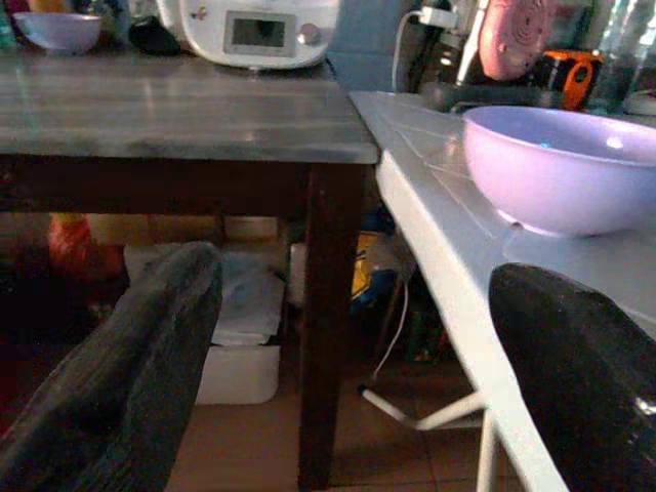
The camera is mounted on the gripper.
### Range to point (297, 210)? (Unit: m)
Depth: 0.472m.

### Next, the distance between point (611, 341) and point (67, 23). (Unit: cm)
96.4cm or so.

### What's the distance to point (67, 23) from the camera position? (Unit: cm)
Roughly 75.5cm.

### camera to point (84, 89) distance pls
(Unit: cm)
Its depth is about 54.9cm.

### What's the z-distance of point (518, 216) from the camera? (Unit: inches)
10.4in.

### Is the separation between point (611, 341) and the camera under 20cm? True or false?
True.

